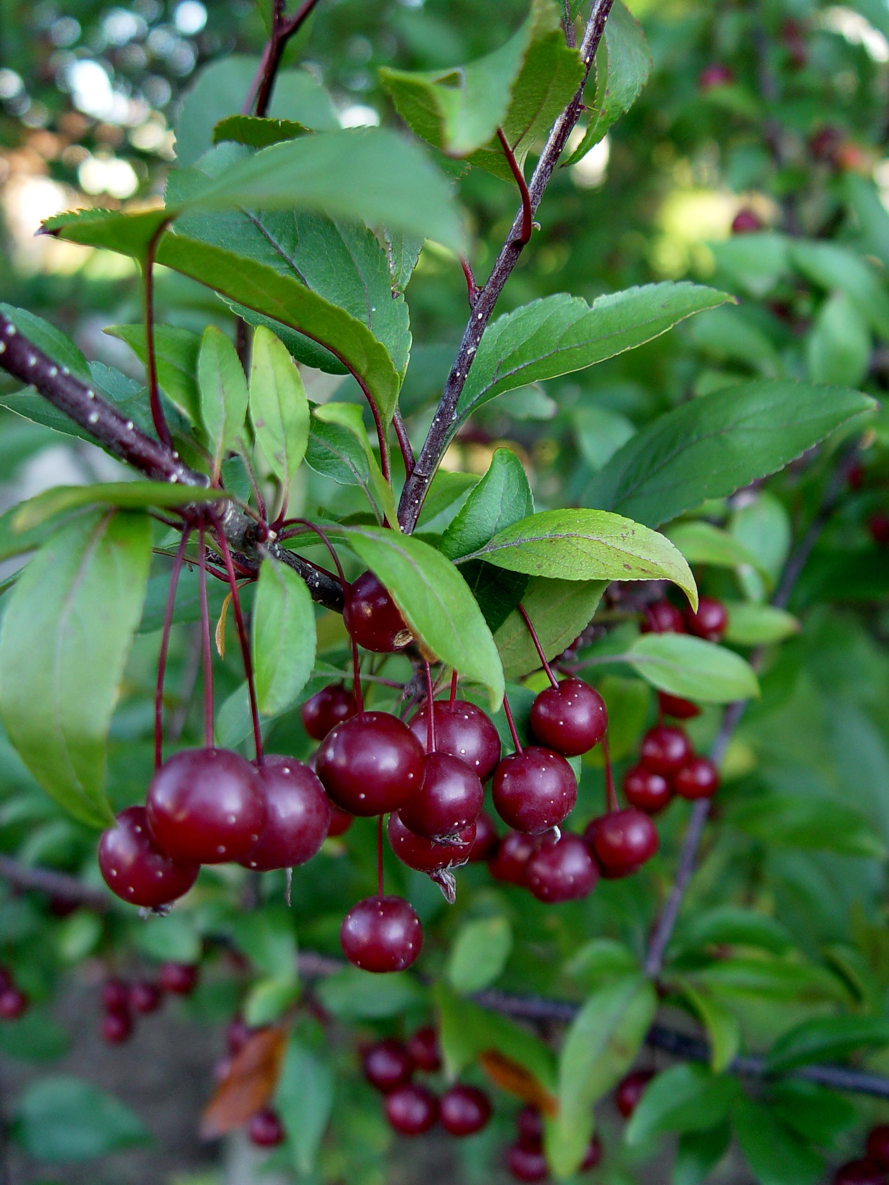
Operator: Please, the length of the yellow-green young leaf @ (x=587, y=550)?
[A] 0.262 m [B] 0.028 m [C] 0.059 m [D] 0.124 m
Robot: B
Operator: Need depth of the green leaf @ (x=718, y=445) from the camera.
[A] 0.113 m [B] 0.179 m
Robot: B
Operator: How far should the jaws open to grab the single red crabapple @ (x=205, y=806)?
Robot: 0.013 m.
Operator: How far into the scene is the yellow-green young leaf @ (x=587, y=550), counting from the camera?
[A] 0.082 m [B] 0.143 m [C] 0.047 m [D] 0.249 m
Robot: B
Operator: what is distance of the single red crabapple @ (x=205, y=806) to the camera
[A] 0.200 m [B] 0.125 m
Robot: B
